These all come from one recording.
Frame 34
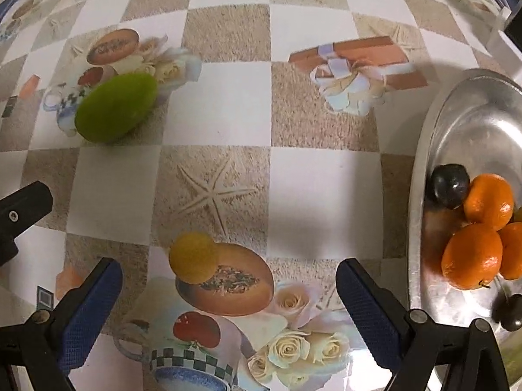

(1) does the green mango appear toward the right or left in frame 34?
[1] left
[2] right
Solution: 1
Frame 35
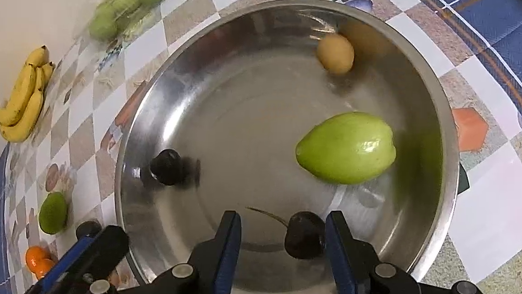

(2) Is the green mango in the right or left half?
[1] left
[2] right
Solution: 2
